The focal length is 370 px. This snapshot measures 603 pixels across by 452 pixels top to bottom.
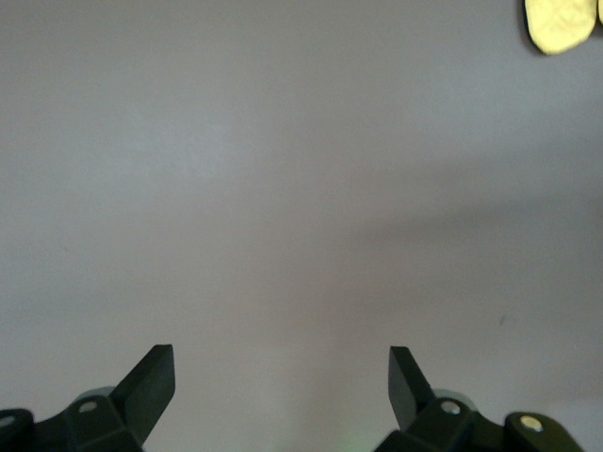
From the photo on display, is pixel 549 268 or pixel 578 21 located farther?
pixel 549 268

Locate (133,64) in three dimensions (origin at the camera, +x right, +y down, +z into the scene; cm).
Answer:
(-26.2, -25.3, 55.4)

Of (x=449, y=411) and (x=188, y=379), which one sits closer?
(x=449, y=411)

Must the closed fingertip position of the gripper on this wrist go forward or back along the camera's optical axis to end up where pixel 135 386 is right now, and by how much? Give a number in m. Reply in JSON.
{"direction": "back", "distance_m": 0.045}

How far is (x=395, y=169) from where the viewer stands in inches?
22.65

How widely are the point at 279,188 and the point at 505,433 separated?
508 mm

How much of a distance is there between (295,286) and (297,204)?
0.456 feet

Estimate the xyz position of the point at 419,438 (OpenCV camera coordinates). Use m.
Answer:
(0.031, 0.056, 0.097)

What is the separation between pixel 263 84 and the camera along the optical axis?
0.555 m

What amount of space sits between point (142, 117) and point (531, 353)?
0.763 m

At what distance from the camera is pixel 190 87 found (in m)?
0.558

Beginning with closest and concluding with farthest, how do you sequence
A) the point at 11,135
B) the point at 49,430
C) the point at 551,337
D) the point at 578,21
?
the point at 49,430 < the point at 578,21 < the point at 11,135 < the point at 551,337

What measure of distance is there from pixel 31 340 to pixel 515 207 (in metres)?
0.864

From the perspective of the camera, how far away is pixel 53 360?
65.6cm

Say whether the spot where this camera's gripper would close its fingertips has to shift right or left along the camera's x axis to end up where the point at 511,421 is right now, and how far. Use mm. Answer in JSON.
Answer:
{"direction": "right", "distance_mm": 67}

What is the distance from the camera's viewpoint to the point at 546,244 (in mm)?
595

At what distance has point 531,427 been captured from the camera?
0.095 m

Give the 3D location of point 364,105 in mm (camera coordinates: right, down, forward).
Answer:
(91, -190, 558)

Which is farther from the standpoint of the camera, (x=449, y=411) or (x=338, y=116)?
(x=338, y=116)

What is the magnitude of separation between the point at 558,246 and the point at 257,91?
0.545 m

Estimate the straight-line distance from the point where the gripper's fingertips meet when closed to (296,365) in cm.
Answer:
51.5

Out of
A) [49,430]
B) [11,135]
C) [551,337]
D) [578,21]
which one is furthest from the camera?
[551,337]

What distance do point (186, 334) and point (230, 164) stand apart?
30.8cm

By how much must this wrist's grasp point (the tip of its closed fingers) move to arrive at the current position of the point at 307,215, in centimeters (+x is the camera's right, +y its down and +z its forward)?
(1.5, -8.6, 42.7)

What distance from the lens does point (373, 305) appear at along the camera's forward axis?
62.1 cm

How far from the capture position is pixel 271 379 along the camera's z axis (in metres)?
0.653

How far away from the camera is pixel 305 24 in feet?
1.764
